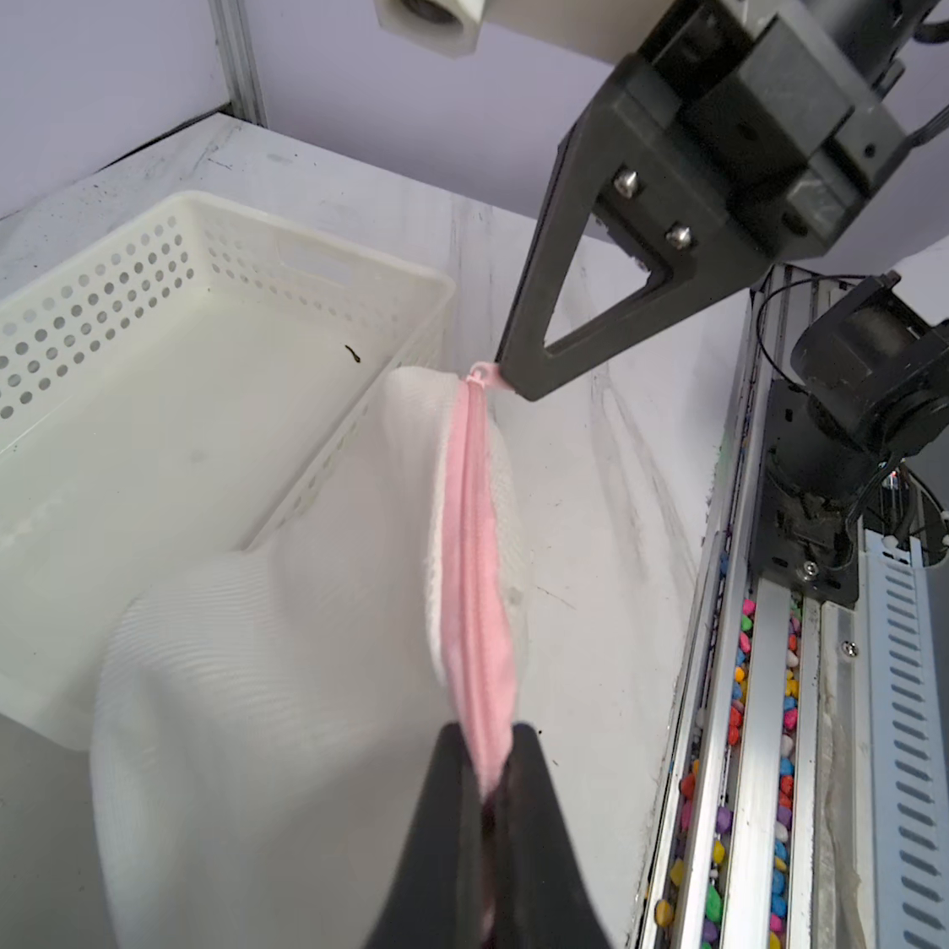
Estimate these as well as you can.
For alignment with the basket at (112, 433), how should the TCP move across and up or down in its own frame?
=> left: 0.277 meters, down: 0.097 meters
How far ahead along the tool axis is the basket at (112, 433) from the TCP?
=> 0.305 meters
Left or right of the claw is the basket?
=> left
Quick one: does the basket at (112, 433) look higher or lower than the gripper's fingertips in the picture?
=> higher
